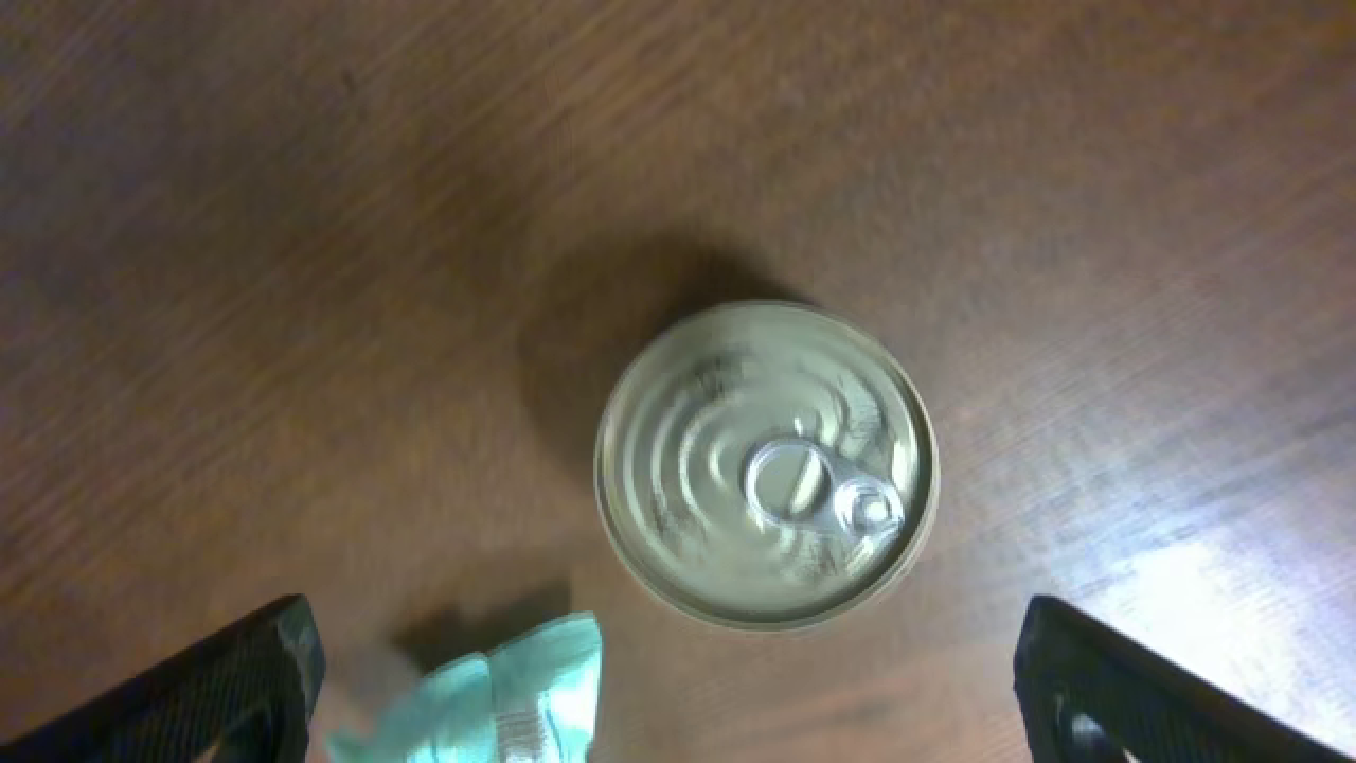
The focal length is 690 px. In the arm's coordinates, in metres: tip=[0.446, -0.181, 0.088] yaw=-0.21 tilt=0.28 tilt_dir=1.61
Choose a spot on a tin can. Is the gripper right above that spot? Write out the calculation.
Tin can: at (765, 458)
Where the gripper would land: (692, 491)
Offset right in the picture ≈ 0.016 m
Offset up in the picture ≈ 0.007 m
Picture right, in the arm's axes = (cos(yaw), sin(yaw)) = (cos(-0.21), sin(-0.21)) = (0.978, -0.208)
Picture up, in the arm's axes = (-sin(yaw), cos(yaw)) = (0.208, 0.978)
Move = offset right * picture right + offset up * picture up = 0.016 * (0.978, -0.208) + 0.007 * (0.208, 0.978) = (0.017, 0.004) m
New position = tip + move = (0.446, -0.181) + (0.017, 0.004) = (0.463, -0.177) m
Distance to move = sqrt(0.017^2 + 0.004^2) = 0.017 m
Lined up (within 0.02 m)? 0.017 < 0.02, so yes
